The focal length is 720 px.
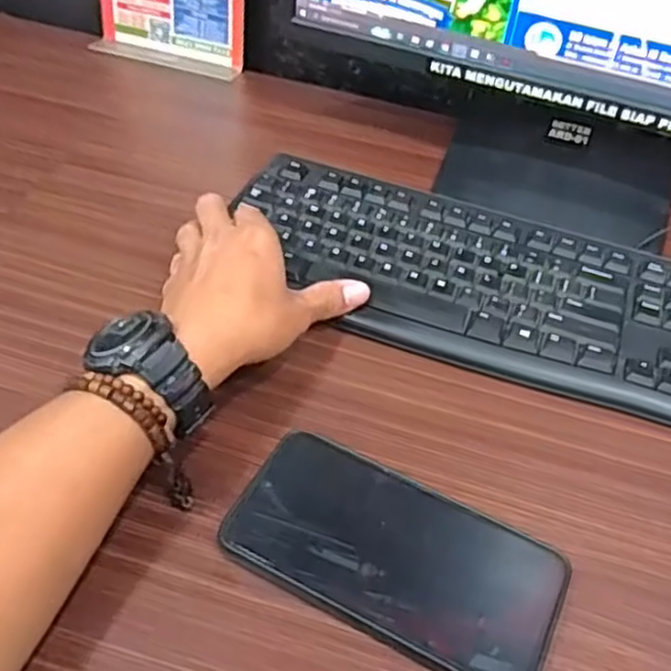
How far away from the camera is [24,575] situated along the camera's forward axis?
0.299 metres

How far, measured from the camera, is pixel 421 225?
52.5 centimetres

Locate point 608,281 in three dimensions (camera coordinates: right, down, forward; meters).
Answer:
(0.191, -0.038, 0.493)

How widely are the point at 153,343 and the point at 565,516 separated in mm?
231

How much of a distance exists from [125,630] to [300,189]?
33.2 cm

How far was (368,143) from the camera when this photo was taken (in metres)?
0.684

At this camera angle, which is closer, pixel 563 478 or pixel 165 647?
pixel 165 647

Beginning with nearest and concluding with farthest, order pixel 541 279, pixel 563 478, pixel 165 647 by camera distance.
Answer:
pixel 165 647 < pixel 563 478 < pixel 541 279

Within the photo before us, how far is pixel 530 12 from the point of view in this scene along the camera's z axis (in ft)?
1.704

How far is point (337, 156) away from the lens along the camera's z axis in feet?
2.173

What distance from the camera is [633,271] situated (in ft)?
1.644

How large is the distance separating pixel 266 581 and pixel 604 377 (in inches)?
9.28

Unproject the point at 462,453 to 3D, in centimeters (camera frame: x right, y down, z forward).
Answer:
(7.3, 6.7, 40.8)

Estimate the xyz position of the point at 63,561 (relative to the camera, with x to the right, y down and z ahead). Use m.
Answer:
(-0.115, 0.096, 0.314)

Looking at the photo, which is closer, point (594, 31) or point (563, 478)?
point (563, 478)

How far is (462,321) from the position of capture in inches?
18.19

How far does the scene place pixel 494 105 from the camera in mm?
675

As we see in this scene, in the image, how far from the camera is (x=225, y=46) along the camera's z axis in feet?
2.333

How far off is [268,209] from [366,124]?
0.223 metres

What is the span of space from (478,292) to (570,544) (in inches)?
7.02

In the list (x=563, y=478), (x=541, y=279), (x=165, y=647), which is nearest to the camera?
(x=165, y=647)

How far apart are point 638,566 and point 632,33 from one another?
36.6cm
